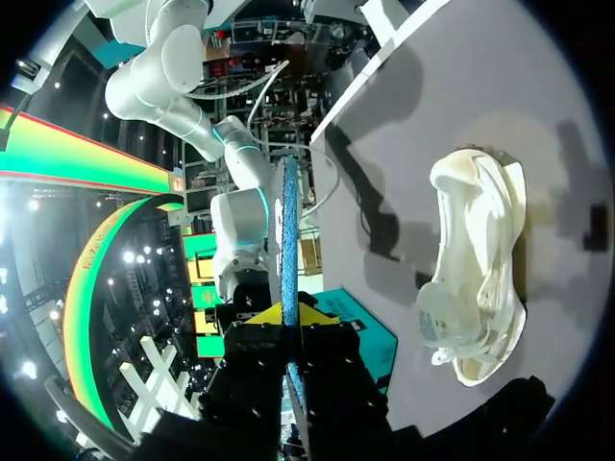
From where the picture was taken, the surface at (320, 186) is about eighty-six centimetres away.
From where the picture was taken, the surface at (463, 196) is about fourteen centimetres away.
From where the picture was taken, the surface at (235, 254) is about thirty-four centimetres away.
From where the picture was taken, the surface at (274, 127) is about two hundred twenty-one centimetres away.
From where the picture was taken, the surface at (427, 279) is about thirty centimetres away.
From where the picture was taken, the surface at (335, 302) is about sixty-three centimetres away.
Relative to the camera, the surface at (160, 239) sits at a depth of five hundred thirty centimetres.
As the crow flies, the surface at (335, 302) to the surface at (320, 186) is forty-eight centimetres.
